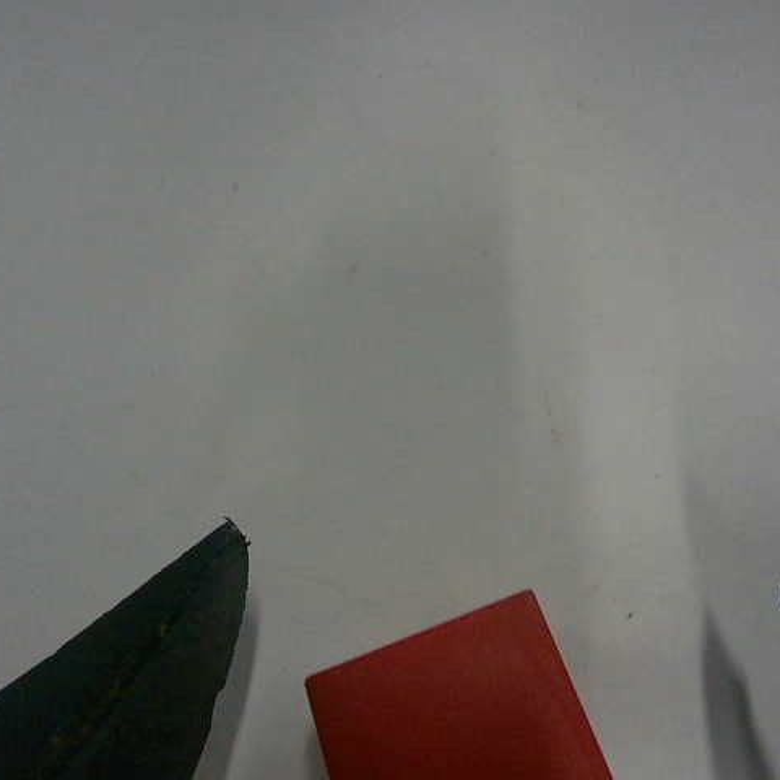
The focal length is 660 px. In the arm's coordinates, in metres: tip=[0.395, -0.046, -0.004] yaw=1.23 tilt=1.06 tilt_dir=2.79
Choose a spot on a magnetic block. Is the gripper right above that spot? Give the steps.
Magnetic block: pixel (455, 697)
Spot straight below the gripper: (506, 601)
Gap right in the picture ~ -0.009 m
Gap up in the picture ~ -0.021 m
Picture right, in the arm's axes = (cos(yaw), sin(yaw)) = (cos(1.23), sin(1.23)) = (0.334, 0.942)
Picture up, in the arm's axes = (-sin(yaw), cos(yaw)) = (-0.942, 0.334)
Move = gap right * picture right + gap up * picture up = -0.009 * (0.334, 0.942) + (-0.021) * (-0.942, 0.334) = (0.017, -0.015) m
New position = tip + move = (0.395, -0.046) + (0.017, -0.015) = (0.412, -0.061) m
Distance to move = sqrt(0.017**2 + (-0.015)**2) = 0.023 m
Lined up (within 0.02 m)? 0.023 >= 0.02, so no
